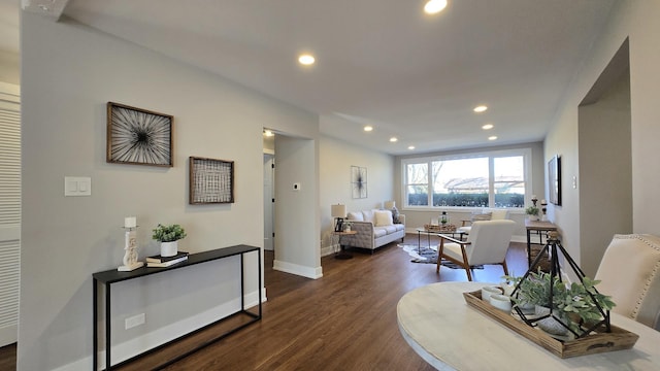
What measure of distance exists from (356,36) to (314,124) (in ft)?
6.73

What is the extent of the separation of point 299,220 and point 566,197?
3.54 meters

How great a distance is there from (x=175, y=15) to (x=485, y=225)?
13.0 feet

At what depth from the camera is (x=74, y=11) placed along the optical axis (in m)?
1.84

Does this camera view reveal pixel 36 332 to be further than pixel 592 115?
No

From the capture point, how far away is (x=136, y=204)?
223 cm

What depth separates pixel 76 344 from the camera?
191cm

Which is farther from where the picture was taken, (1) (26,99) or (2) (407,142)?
(2) (407,142)

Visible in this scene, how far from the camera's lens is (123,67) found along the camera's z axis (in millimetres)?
2176

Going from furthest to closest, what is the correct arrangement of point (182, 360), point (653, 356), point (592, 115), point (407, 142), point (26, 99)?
point (407, 142) > point (592, 115) > point (182, 360) > point (26, 99) > point (653, 356)

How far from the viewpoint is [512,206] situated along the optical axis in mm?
7145

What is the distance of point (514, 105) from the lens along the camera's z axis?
12.7ft

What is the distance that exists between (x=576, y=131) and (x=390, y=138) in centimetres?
355

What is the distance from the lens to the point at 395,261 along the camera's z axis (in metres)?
5.02

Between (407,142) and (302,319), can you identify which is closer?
(302,319)

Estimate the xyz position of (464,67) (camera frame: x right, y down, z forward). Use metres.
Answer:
(1.31, -1.15, 2.66)

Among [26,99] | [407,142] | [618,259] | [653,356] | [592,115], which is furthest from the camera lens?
[407,142]

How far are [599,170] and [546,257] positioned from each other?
2.25 meters

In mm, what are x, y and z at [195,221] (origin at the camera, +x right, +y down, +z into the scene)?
(-1288, 340, 2619)

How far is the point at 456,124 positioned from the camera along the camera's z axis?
15.9ft

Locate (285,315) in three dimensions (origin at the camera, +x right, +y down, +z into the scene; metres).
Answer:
(-0.47, 1.37, 2.87)

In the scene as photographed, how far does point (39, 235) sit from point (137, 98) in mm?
1183

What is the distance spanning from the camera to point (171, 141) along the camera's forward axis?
2.43m
